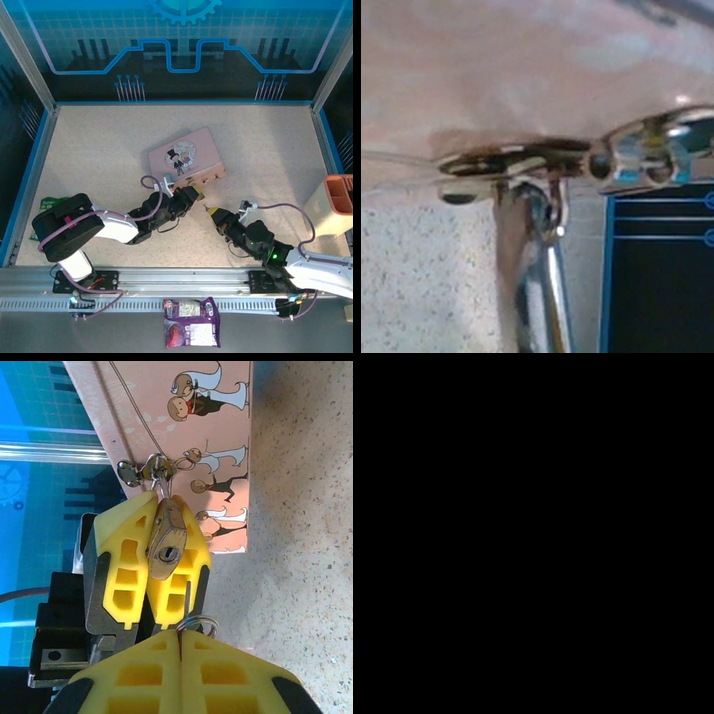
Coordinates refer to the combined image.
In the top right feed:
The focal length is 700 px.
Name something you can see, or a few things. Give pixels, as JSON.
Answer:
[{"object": "metal hasp", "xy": [630, 150]}]

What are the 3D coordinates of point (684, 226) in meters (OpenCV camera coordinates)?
(0.142, 0.048, 0.669)

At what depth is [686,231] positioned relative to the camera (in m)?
0.667

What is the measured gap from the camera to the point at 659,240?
26.47 inches

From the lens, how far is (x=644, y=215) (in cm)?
68.4

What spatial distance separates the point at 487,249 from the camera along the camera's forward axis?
0.365 m

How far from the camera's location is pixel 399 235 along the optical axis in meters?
0.279

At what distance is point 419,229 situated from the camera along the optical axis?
0.970ft

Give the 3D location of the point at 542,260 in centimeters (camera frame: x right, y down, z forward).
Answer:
(0.0, 0.8, 6.4)

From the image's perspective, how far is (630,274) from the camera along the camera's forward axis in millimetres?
672

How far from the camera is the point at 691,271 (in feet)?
2.148
